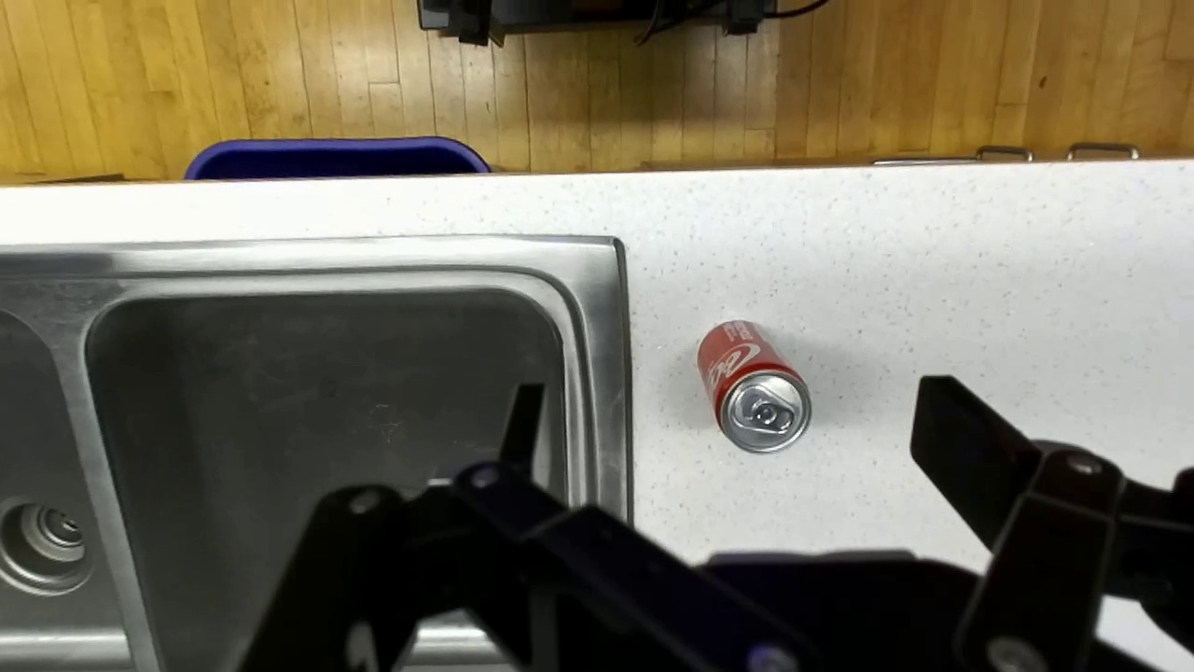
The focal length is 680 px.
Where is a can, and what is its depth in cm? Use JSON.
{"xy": [756, 388], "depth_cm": 39.6}
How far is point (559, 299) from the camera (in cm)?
49.1
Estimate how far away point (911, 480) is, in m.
0.53
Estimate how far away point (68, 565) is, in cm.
71.6
